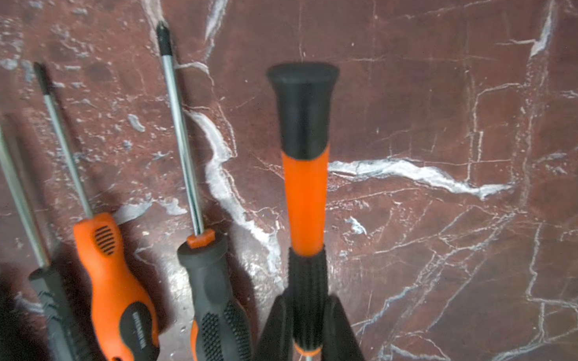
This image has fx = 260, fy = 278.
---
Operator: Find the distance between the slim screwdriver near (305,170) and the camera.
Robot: 62 millimeters.
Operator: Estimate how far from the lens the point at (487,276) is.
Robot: 180 millimeters.
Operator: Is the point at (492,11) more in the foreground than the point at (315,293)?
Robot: No.
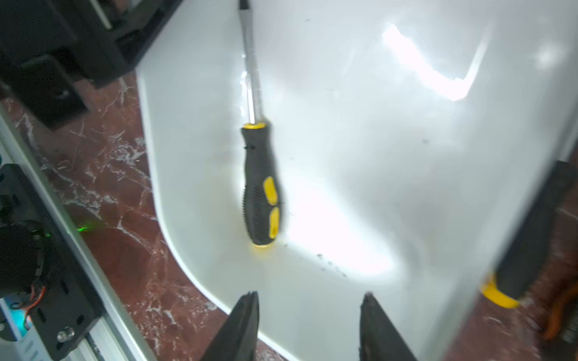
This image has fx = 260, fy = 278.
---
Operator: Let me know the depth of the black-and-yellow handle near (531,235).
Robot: 150 millimeters.
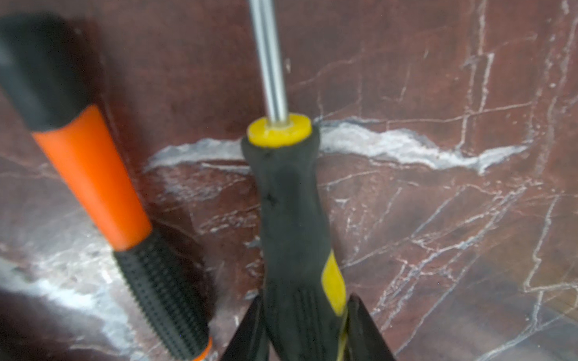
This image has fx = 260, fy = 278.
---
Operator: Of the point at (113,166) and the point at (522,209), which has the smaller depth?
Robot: The point at (113,166).
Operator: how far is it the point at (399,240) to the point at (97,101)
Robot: 104 millimeters.
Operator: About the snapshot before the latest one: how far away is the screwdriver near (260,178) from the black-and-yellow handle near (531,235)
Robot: 168 millimeters.
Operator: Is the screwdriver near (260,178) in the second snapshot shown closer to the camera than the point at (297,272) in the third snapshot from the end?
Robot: No.
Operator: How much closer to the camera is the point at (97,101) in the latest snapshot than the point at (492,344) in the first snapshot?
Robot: 130 millimeters.
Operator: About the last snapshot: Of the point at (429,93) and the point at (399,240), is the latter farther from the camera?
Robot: Yes.
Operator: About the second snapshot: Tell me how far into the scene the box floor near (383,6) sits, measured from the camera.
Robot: 129 millimeters.
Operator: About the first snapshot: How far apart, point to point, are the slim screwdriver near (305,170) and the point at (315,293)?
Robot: 43 millimeters.
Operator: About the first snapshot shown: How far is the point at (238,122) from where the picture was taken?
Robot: 145 millimeters.
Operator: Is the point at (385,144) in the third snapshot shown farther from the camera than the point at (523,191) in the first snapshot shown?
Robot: No.
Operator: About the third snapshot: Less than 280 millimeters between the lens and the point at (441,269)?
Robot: Yes.
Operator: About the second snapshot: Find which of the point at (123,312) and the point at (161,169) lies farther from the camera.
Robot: The point at (123,312).
